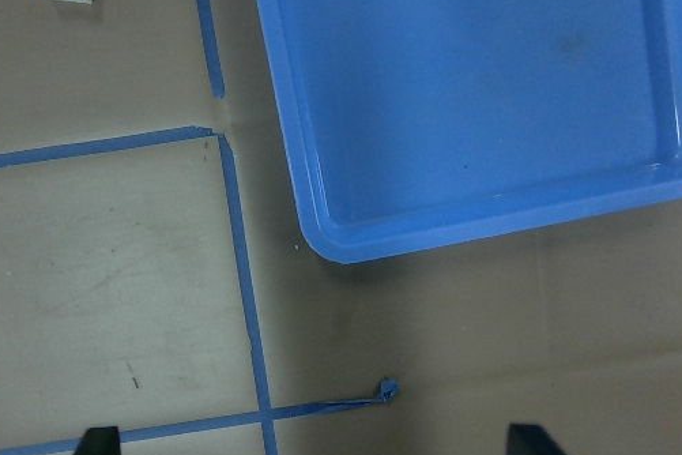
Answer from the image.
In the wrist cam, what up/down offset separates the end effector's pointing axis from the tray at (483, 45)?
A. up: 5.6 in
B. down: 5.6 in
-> A
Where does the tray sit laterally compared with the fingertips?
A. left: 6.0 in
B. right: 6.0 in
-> B
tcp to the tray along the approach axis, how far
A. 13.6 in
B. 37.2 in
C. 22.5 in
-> A
